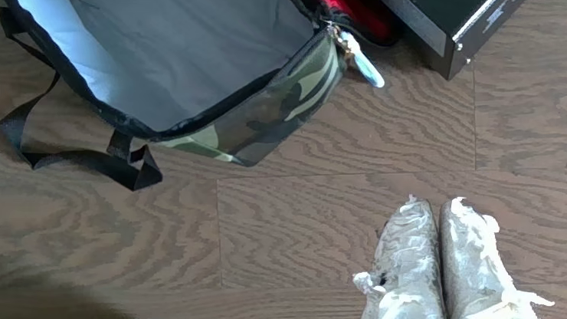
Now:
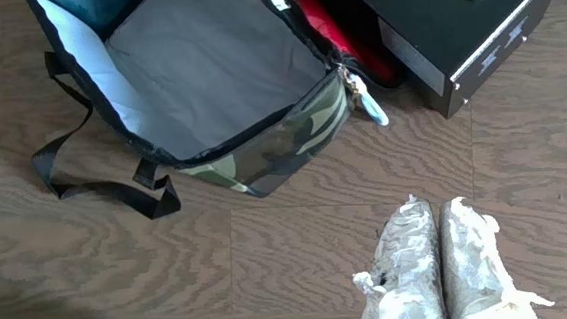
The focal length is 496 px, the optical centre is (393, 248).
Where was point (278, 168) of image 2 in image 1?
[265, 136]
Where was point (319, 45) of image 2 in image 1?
[305, 0]
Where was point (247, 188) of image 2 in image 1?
[232, 157]
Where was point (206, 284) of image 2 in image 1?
[194, 258]
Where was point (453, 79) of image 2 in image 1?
[456, 38]
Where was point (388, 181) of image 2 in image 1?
[384, 148]
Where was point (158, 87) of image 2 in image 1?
[133, 45]
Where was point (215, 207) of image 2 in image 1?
[200, 177]
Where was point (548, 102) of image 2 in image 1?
[557, 61]
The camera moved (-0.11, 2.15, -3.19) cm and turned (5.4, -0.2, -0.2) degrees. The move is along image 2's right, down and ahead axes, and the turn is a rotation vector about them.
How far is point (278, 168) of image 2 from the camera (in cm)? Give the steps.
In image 1: (265, 136)
Lens distortion: small
Without the rotation = (265, 136) rotated by (-5.4, 0.2, 0.2) degrees = (269, 184)
Shift in y = 184 - 168 = 16 px
Pixels from centre = 184 - 248 = -64 px
Depth = (focal length * move down - pixels from centre * move ahead) / shift = (496 * 2.15 - (-64) * (-3.19)) / 16 = (1066.4 - 204.16) / 16 = 862.24 / 16 = 53.9 cm
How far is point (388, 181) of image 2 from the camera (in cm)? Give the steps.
In image 1: (384, 148)
Lens distortion: small
Without the rotation = (384, 148) rotated by (-5.4, 0.2, 0.2) degrees = (386, 196)
Shift in y = 196 - 181 = 15 px
Pixels from centre = 196 - 248 = -52 px
Depth = (focal length * move down - pixels from centre * move ahead) / shift = (496 * 2.15 - (-52) * (-3.19)) / 15 = (1066.4 - 165.88) / 15 = 900.52 / 15 = 60.0 cm
